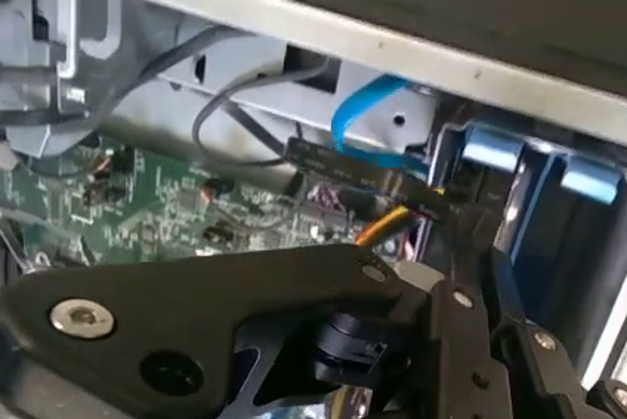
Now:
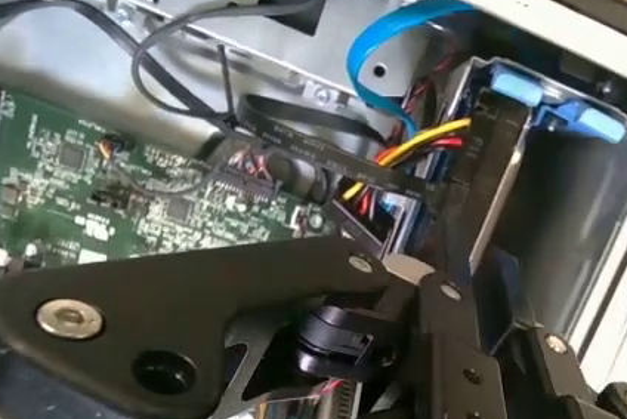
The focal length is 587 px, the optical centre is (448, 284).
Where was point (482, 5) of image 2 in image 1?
[432, 81]
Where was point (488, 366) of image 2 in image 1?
on the gripper
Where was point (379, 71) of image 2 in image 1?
[399, 121]
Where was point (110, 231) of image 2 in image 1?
hidden
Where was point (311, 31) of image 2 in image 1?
[333, 90]
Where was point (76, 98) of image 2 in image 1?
[188, 148]
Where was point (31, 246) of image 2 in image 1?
hidden
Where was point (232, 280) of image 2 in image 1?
on the gripper
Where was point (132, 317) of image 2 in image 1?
on the gripper
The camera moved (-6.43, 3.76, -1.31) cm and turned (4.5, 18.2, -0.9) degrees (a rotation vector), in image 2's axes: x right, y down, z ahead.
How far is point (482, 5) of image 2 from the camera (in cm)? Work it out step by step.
Match in image 1: (432, 81)
Lens distortion: small
With the camera's turn undone = (432, 81) rotated by (-4.5, -18.2, 0.9) degrees = (243, 119)
Shift in x = 243 − 482 = -239 px
Pixels from centre = 243 − 448 = -205 px
Depth = (focal length × move right − pixels from centre × move ahead) / shift = (587 × (-6.43) − (-205) × (-1.31)) / (-239) = (-3774.41 − 268.55) / (-239) = -4042.96 / (-239) = 16.9 cm
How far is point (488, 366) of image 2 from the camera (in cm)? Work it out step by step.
Match in image 1: it moves with the camera, so can't triangulate
Depth ≈ 9.7 cm
